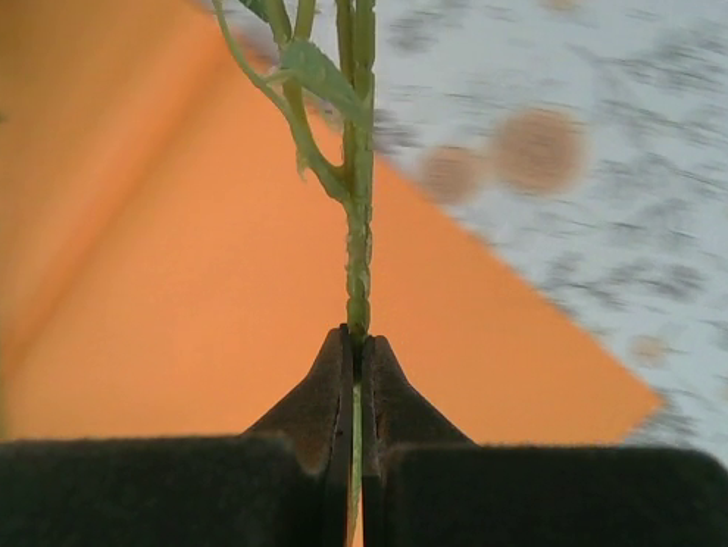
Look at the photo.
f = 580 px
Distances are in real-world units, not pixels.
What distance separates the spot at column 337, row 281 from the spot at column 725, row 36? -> About 19.8 centimeters
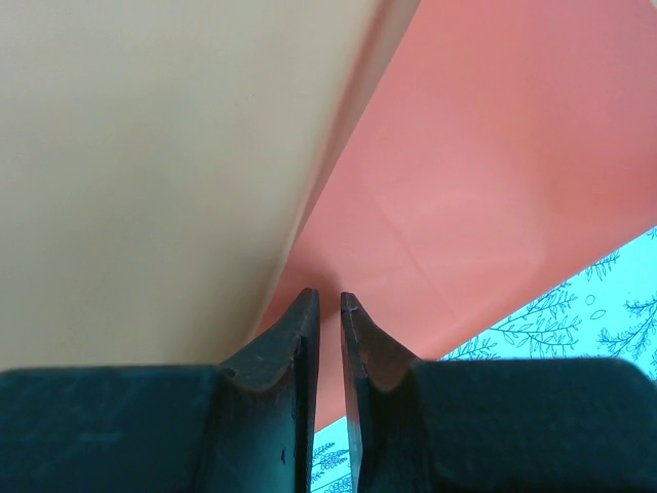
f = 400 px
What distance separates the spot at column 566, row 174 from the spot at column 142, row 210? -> About 18.1 centimeters
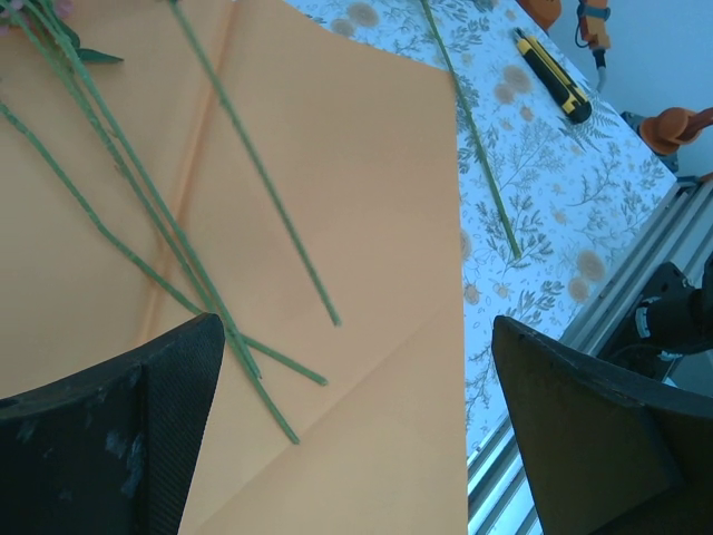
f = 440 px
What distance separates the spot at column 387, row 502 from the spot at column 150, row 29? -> About 48.2 centimeters
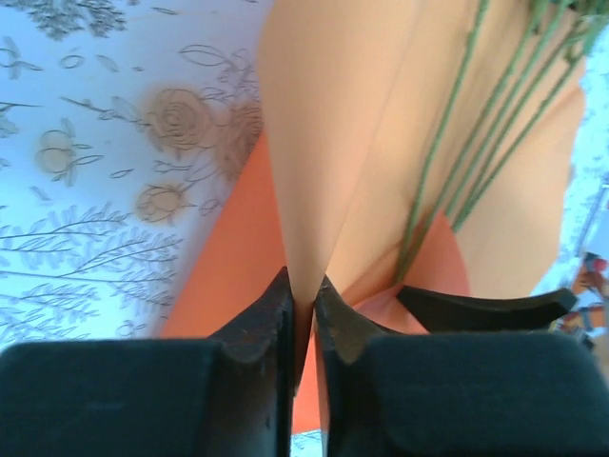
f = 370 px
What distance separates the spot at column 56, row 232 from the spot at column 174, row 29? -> About 9.8 centimeters
